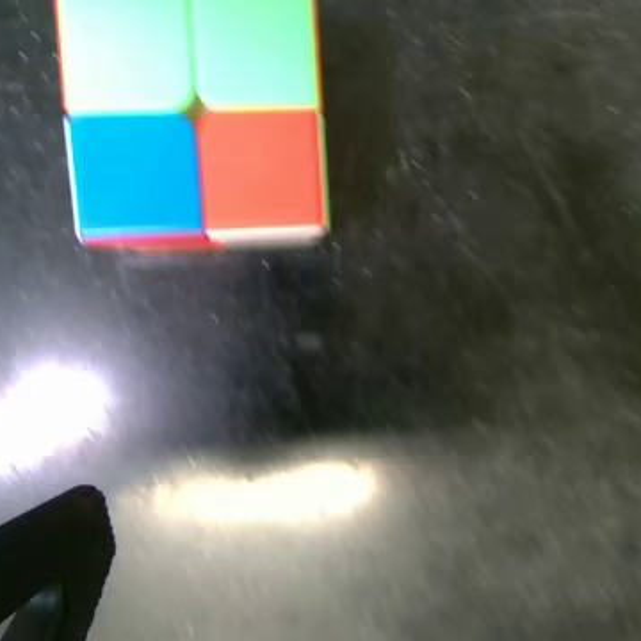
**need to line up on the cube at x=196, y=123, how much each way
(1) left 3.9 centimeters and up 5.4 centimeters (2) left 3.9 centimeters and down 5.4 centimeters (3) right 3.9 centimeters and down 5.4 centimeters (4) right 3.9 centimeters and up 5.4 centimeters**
1

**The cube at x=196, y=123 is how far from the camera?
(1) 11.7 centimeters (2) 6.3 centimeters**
1

